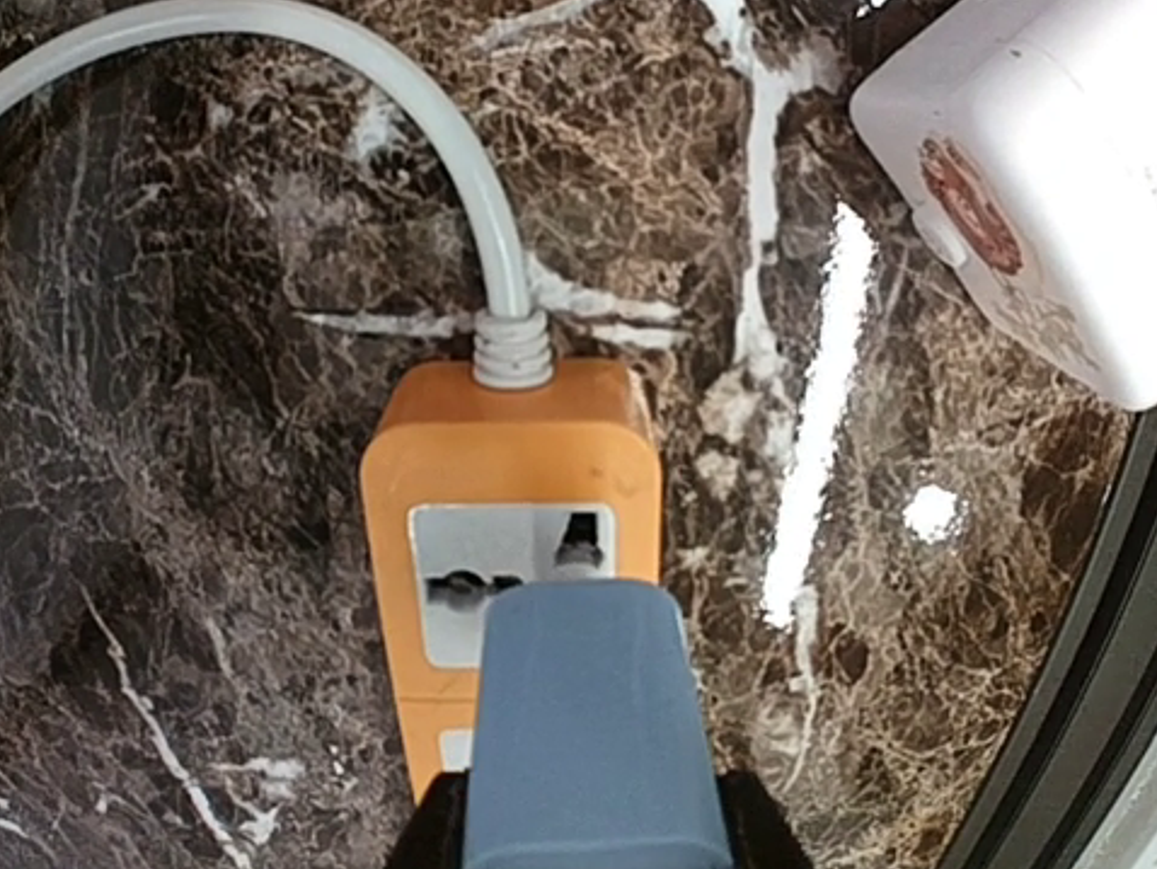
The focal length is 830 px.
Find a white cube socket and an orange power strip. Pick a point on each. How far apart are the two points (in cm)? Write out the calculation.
White cube socket: at (1114, 139), depth ≈ 8.6 cm
Orange power strip: at (509, 441), depth ≈ 12.8 cm
Gap across the image ≈ 8.7 cm
Depth gap = 12.8 − 8.6 = 4.2 cm
Straight-line distance = √(gap across the image² + depth gap²) = √(8.7² + 4.2²) = 9.7 cm
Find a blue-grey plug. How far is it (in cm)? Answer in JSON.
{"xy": [577, 744], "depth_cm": 8.2}
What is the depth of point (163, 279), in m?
0.150
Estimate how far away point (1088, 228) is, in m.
0.090
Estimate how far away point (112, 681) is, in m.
0.184
